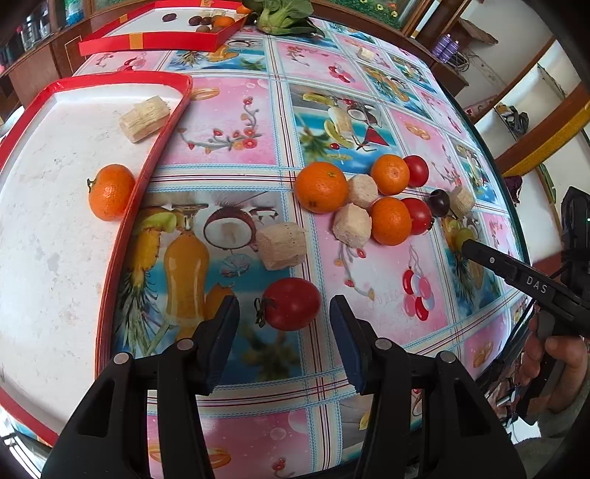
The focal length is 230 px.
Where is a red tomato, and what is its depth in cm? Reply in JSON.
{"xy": [291, 303], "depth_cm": 11.1}
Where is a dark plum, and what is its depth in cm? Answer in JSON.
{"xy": [439, 202], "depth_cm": 18.2}
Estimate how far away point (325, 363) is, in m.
0.127
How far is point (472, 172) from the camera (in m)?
0.277
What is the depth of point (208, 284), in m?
0.129
